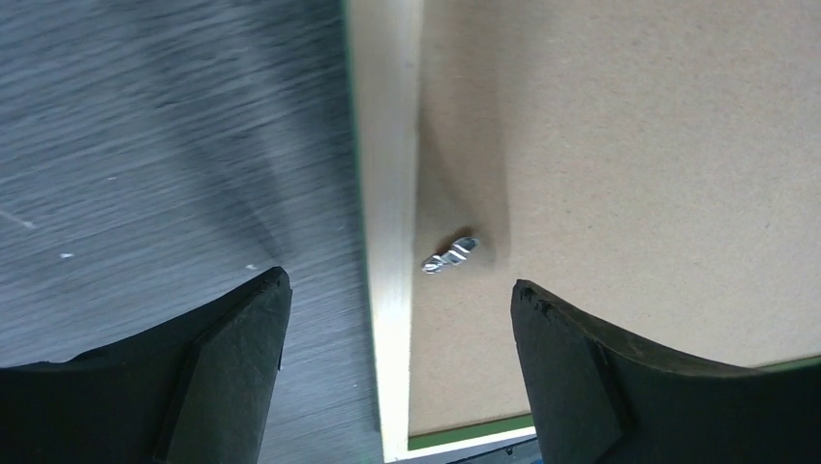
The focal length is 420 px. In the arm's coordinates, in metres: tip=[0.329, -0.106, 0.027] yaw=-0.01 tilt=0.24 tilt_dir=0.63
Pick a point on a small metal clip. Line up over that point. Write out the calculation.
Small metal clip: at (454, 256)
Going straight down, the gripper lands at: (394, 256)
Offset right in the image: about 0.024 m
Offset up in the image: about -0.004 m
Image right, in the arm's axes = (cos(yaw), sin(yaw)) = (cos(-0.01), sin(-0.01)) = (1.000, -0.010)
Image up, in the arm's axes = (-sin(yaw), cos(yaw)) = (0.010, 1.000)
Move = offset right * image right + offset up * image up = 0.024 * (1.000, -0.010) + (-0.004) * (0.010, 1.000) = (0.024, -0.004) m
Goal = tip + move = (0.329, -0.106) + (0.024, -0.004) = (0.353, -0.110) m
Length of the move = sqrt(0.024^2 + (-0.004)^2) = 0.024 m
Already lined up (within 0.02 m)? 0.024 >= 0.02, so no
